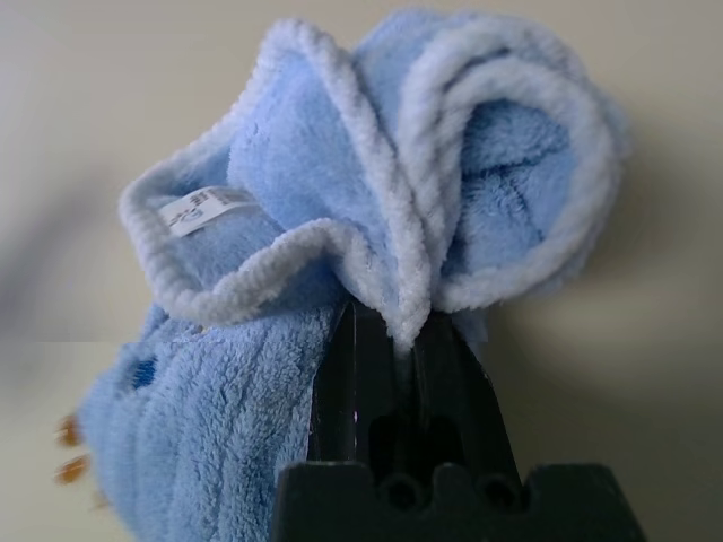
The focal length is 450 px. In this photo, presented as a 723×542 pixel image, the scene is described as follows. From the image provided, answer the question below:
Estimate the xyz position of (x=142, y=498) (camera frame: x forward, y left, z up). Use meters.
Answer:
(0.108, 0.052, -0.056)

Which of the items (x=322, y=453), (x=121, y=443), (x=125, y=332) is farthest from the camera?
(x=125, y=332)

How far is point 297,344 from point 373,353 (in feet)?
0.074

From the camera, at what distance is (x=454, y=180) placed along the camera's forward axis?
0.098m

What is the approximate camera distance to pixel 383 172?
0.321ft

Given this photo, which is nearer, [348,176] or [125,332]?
[348,176]

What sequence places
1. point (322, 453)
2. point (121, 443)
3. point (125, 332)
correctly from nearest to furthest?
point (322, 453), point (121, 443), point (125, 332)

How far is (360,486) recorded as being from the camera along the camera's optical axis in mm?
61

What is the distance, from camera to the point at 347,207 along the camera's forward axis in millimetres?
106

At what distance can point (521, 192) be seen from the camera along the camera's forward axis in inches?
3.96

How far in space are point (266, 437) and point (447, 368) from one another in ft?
0.146

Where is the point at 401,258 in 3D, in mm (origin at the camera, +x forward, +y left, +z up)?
(98, -10, 3)

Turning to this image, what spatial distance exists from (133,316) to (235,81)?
4.90 inches

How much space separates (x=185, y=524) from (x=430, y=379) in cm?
6.6

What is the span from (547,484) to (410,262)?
0.165 feet

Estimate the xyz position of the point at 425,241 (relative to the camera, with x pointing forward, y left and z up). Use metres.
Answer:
(0.100, -0.016, 0.007)

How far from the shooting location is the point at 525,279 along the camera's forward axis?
0.097 meters

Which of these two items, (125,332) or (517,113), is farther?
(125,332)

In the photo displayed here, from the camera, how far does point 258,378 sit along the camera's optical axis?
104 mm

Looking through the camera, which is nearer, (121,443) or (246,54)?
(121,443)

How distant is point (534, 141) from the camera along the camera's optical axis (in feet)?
0.308

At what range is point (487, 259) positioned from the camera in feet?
0.332
